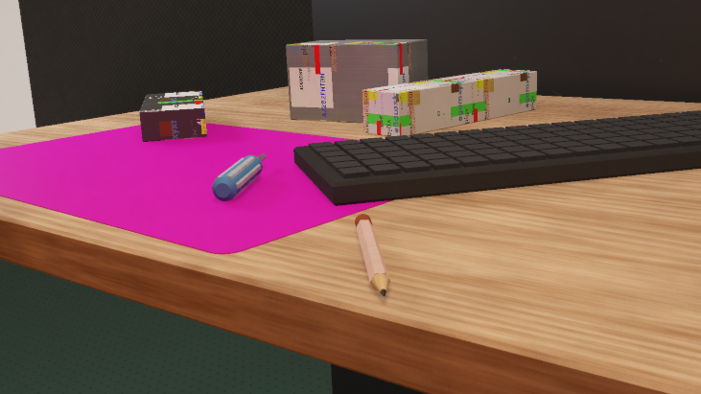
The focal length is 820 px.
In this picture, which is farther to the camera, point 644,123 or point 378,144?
point 644,123

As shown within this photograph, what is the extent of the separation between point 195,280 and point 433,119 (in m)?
0.38

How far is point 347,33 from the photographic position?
3.723ft

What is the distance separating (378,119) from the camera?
2.329 ft

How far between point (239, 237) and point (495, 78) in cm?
41.5

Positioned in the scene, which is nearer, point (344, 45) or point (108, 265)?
point (108, 265)

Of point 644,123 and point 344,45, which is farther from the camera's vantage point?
point 344,45

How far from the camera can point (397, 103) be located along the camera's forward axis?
2.260ft

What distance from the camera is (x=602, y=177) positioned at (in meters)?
0.52

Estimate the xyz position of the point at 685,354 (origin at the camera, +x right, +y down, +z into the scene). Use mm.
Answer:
(111, 52, 271)

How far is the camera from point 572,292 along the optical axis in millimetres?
330

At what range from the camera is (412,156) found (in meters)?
0.53

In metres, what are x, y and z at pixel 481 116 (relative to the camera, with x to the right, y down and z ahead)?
(0.122, -0.075, 0.764)

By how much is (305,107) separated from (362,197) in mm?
347

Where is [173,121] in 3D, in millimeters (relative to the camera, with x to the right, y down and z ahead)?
(-157, -67, 728)

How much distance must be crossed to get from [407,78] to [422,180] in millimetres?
300

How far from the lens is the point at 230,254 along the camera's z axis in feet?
1.31

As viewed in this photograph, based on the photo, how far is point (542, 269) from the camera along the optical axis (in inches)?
14.10

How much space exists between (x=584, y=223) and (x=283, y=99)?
2.024 feet

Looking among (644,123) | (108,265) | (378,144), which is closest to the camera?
(108,265)

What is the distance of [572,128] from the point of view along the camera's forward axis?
0.60 m

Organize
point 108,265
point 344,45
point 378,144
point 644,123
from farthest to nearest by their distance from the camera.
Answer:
point 344,45 > point 644,123 > point 378,144 > point 108,265

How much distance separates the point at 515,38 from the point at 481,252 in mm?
645
